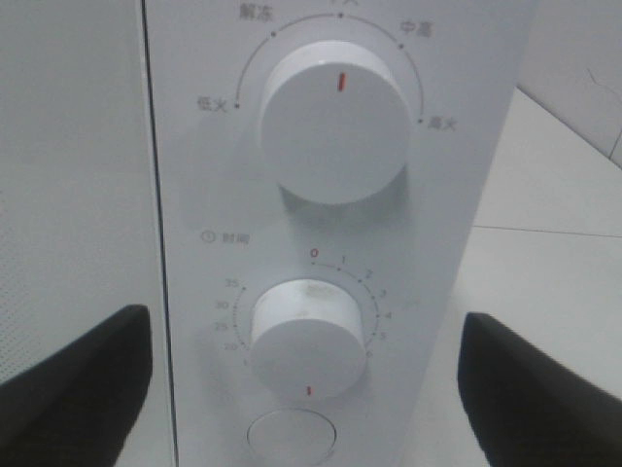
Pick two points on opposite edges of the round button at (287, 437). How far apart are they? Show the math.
Physical size ≈ 3.5 cm
Endpoints: (247, 437), (335, 437)
Apparent size = 335 - 247 = 88 px
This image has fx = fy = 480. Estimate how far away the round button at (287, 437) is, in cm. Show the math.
Distance from the camera = focal length * physical size / apparent size = 480 * 3.5 / 88 = 19.1 cm
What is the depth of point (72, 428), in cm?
7.4
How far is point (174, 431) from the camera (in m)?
0.19
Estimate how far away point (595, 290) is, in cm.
36.1
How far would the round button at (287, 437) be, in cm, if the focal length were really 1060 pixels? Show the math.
Distance from the camera = focal length * physical size / apparent size = 1060 * 3.5 / 88 = 42.2 cm
